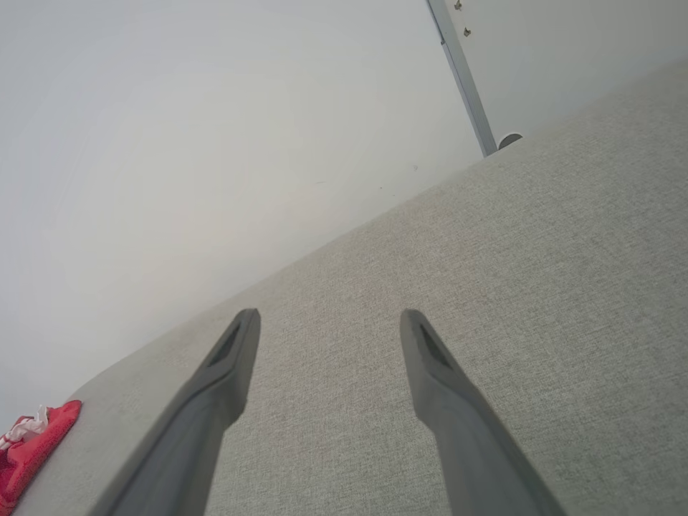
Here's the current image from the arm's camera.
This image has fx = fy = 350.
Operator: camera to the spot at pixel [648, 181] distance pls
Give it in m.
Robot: 0.24 metres.
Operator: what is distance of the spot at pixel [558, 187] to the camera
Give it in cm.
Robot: The spot at pixel [558, 187] sits about 28 centimetres away.
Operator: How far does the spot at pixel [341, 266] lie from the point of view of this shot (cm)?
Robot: The spot at pixel [341, 266] sits about 37 centimetres away.
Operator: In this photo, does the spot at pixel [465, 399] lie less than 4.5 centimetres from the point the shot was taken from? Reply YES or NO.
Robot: NO
